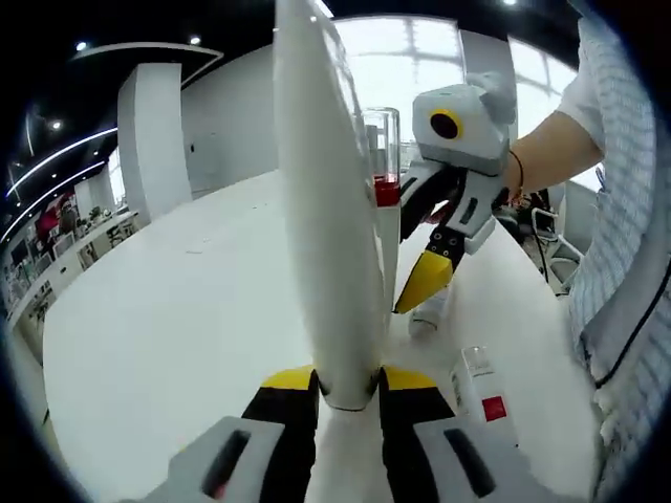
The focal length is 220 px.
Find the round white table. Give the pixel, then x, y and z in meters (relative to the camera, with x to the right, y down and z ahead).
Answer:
(167, 346), at (-0.189, 0.086, 0.166)

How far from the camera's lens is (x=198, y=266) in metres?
0.306

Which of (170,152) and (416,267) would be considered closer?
(416,267)

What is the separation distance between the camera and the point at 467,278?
248 millimetres

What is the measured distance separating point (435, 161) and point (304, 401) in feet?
0.665

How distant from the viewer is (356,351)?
7.6 cm

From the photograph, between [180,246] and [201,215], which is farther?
[201,215]

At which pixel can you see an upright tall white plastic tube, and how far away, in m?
(327, 198), 0.054 m

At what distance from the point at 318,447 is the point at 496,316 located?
0.664 feet

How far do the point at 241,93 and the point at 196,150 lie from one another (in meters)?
1.042

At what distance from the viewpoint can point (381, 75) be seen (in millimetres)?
1703

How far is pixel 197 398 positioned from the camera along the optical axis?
125 millimetres

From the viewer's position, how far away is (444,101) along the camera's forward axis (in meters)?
0.112

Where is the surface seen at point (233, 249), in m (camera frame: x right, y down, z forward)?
(-0.193, -0.027, 0.347)

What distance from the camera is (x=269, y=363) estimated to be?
6.43 inches

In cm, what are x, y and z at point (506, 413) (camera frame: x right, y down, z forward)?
(9.5, 8.7, 8.2)

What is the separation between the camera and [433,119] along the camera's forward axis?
128mm

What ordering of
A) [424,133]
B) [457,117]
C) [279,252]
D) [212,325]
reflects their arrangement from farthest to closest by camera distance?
[279,252] → [212,325] → [424,133] → [457,117]

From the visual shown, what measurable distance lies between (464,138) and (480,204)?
50 millimetres
